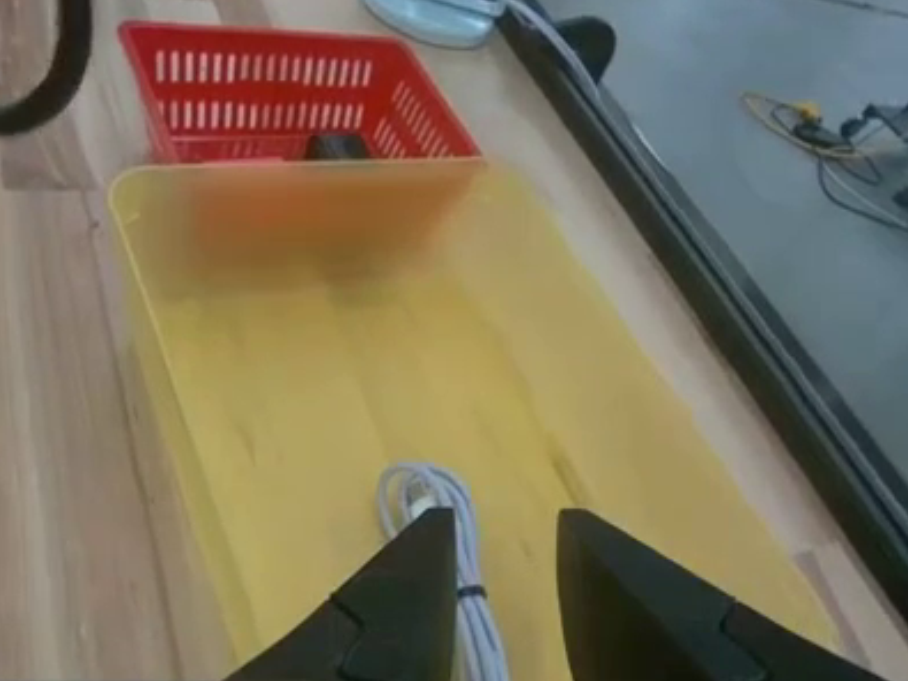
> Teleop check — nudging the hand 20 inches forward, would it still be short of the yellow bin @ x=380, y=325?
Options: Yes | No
No
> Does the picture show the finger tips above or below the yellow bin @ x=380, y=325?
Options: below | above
below
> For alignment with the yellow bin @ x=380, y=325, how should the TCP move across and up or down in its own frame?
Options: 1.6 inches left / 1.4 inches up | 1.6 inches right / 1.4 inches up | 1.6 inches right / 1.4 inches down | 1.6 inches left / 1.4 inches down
1.6 inches left / 1.4 inches down
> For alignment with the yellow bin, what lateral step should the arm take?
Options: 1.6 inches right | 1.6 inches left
1.6 inches left
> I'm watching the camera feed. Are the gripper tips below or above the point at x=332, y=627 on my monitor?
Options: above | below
above
